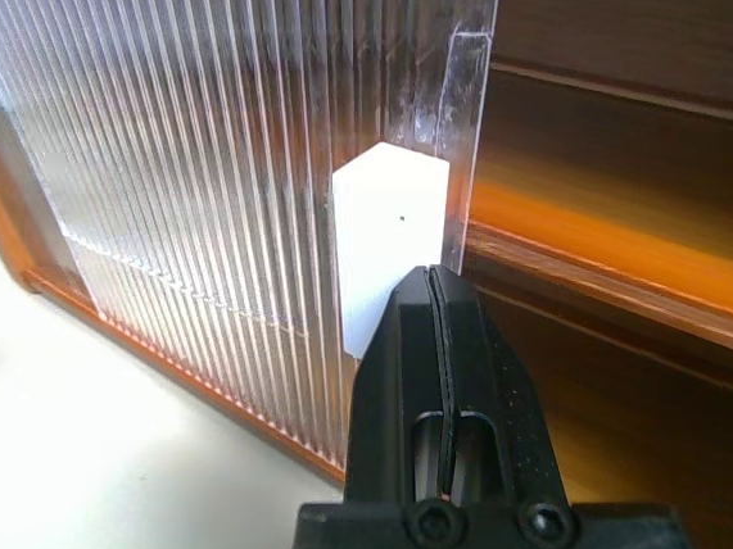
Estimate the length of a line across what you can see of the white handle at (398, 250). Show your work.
Actual size ≈ 2.2 cm
Edges: (336, 250), (440, 250)
Apparent size = 440 - 336 = 104 px
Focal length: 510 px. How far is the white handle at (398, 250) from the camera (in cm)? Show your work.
Depth = focal length × actual size / apparent size = 510 × 2.2 / 104 = 10.8 cm
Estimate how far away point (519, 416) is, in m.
0.070
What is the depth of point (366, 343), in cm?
11.2
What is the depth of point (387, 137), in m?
0.114
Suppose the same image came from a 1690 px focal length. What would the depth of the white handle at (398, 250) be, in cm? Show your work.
Depth = focal length × actual size / apparent size = 1690 × 2.2 / 104 = 35.8 cm
